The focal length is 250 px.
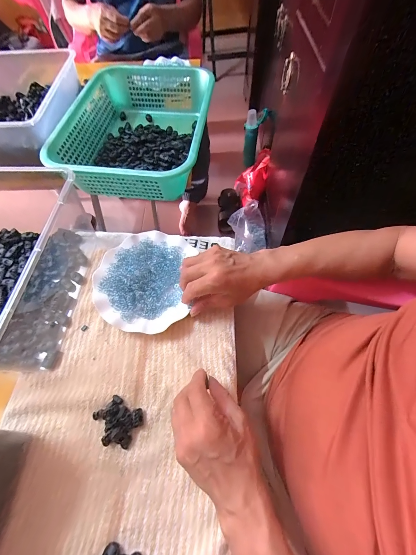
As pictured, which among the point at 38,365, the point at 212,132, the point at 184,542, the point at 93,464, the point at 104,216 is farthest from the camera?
the point at 212,132

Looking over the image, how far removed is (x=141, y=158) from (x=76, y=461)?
1.843 ft

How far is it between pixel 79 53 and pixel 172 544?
1.55 m

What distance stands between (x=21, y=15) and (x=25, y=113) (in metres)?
1.52

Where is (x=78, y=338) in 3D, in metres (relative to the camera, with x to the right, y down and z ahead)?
(-0.207, 0.096, 0.401)

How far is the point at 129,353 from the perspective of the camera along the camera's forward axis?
38.6 centimetres

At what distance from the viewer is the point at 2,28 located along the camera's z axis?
4.991ft

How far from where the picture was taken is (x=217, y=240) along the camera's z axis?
1.567ft

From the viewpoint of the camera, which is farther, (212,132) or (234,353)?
(212,132)

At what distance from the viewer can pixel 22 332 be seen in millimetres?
395

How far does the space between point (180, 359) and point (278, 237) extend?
77.1 centimetres

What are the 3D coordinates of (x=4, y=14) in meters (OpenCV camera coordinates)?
(-1.217, -1.567, 1.463)

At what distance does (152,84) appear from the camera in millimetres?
633

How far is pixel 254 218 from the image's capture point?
0.95 meters

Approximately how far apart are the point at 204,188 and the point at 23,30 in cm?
168.7

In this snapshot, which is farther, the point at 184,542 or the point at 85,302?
the point at 85,302

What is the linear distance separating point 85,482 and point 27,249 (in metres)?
0.39

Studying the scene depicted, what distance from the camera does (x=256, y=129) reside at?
113.1 centimetres

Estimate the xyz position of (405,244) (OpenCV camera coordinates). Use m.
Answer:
(0.271, -0.046, 0.341)

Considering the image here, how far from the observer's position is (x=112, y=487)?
316 mm

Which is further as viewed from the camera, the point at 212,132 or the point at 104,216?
the point at 212,132

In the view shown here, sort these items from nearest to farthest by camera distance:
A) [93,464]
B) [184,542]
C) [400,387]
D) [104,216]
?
[400,387] < [184,542] < [93,464] < [104,216]

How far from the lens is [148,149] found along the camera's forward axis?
0.58m
